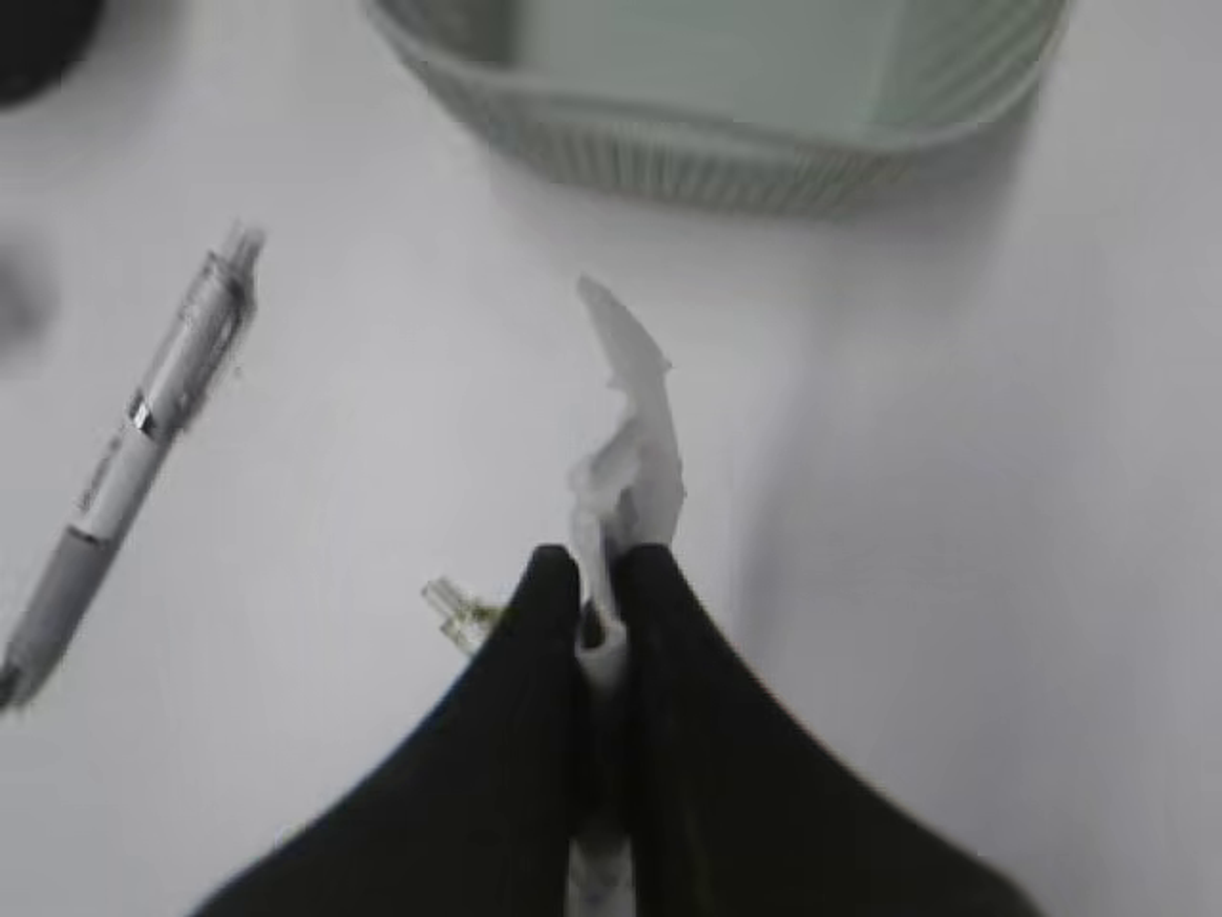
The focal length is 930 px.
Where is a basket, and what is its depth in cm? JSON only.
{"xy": [778, 106], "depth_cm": 26.7}
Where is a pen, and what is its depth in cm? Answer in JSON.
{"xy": [218, 306], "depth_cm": 26.0}
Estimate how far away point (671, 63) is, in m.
0.268
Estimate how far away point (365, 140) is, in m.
0.267
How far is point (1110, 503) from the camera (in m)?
0.266
